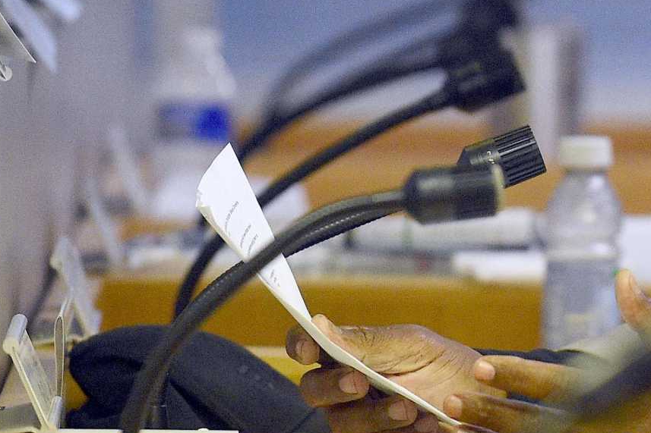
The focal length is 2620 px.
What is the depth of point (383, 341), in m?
1.72
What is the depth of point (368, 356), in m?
1.71
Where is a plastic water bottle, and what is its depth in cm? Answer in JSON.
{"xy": [580, 244], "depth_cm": 224.9}
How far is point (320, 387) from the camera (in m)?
1.69
